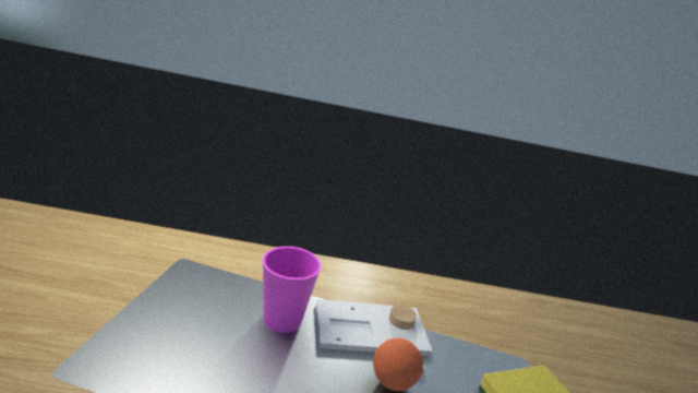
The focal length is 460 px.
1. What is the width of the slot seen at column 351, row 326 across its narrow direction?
2.7 centimetres
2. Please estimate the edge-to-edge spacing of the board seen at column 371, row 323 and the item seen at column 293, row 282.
1.9 centimetres
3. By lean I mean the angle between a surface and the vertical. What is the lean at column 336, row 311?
90°
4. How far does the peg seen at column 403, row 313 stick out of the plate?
1.3 centimetres
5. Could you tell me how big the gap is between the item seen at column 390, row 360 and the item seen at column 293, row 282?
10.3 centimetres
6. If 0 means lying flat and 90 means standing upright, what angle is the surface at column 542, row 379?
0°
